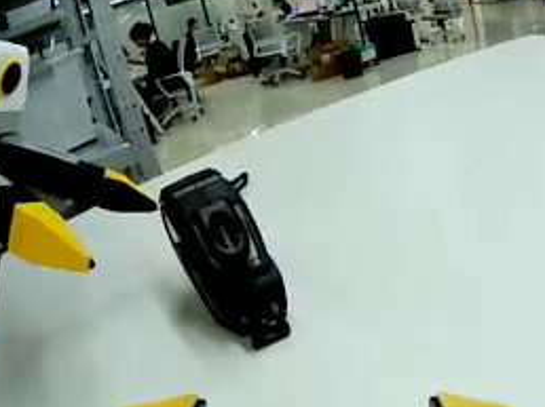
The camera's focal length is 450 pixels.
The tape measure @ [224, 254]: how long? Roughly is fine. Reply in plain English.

Roughly 11cm at its longest.

